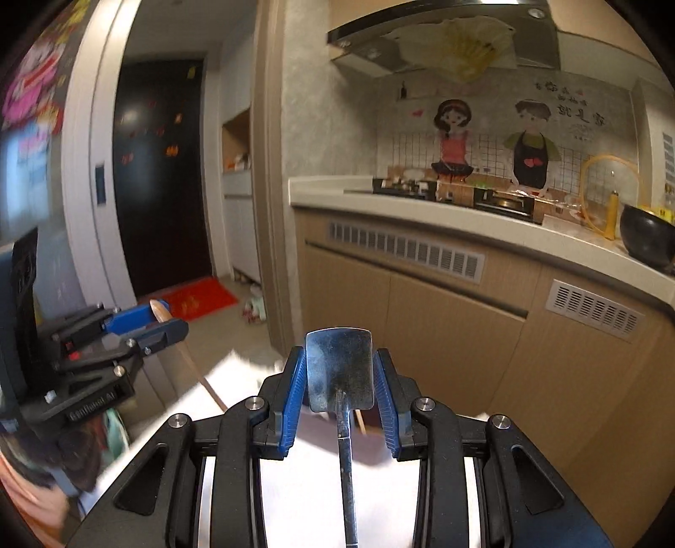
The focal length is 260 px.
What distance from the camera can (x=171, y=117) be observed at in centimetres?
156.9

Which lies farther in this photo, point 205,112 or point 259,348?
point 205,112

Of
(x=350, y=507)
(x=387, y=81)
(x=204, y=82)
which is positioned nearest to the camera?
(x=350, y=507)

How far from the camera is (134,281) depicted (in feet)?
6.048

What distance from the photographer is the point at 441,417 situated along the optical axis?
2.81 inches

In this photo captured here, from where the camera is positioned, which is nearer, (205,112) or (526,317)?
(526,317)

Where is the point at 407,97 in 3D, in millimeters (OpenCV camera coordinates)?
(366, -1006, 1087)

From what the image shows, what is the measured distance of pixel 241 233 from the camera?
196.5 centimetres

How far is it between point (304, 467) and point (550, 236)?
0.664 metres

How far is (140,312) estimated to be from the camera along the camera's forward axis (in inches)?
6.19

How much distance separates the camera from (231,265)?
234.5 centimetres

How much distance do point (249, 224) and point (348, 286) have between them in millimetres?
1156

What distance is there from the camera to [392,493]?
0.296m

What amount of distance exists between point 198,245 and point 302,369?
8.181ft

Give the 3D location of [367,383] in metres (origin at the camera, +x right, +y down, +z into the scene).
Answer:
(0.014, 0.046, 0.117)

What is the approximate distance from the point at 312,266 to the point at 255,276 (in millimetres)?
1050

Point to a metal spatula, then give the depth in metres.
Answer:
(340,369), 0.116 metres

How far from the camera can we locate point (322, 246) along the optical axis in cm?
104.6
